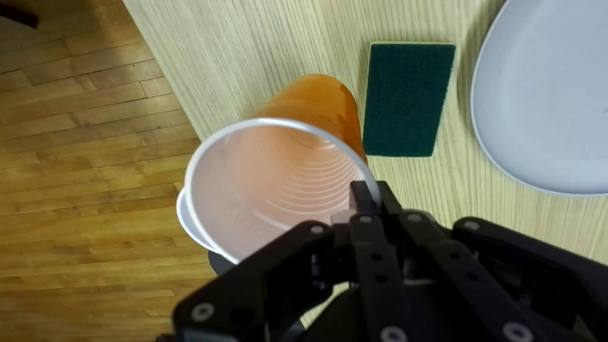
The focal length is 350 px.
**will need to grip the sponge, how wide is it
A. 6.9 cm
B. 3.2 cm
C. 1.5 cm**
A. 6.9 cm

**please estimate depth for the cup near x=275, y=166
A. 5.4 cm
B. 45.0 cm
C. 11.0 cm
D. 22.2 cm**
D. 22.2 cm

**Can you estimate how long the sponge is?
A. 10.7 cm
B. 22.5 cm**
A. 10.7 cm

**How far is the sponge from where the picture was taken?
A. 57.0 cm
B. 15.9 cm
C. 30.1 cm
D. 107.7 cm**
C. 30.1 cm

